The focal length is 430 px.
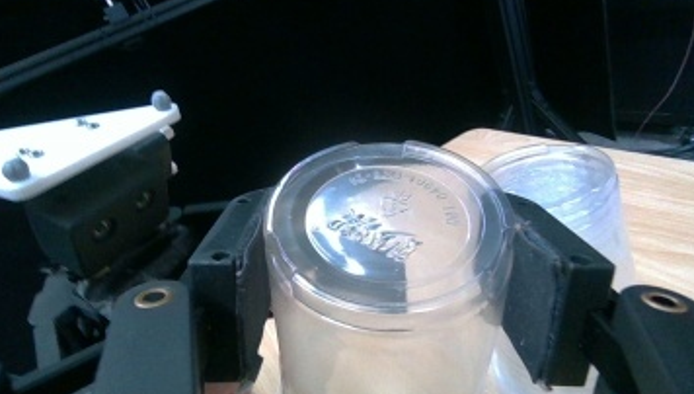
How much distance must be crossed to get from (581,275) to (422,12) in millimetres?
1345

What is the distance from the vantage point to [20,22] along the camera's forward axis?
917 millimetres

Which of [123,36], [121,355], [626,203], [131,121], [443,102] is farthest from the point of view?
[443,102]

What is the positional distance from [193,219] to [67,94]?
35.73 inches

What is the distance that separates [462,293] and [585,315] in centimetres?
2.1

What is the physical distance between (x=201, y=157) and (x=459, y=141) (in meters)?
0.66

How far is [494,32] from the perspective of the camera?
4.500 ft

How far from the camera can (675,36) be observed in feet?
4.18

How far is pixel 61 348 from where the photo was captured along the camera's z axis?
0.14 m

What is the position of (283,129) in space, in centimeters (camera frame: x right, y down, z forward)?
(-17.1, -18.1, 114.6)

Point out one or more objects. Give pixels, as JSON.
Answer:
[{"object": "clear plastic cup", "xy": [388, 225]}]

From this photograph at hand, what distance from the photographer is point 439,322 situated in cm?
7.3

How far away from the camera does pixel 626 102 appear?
146.6cm

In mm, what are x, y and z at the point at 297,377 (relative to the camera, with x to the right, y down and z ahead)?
(-11, 39, 90)

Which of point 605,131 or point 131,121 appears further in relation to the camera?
point 605,131

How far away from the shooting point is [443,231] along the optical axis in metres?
0.08

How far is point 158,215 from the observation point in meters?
0.18

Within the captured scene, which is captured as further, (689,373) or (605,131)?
(605,131)
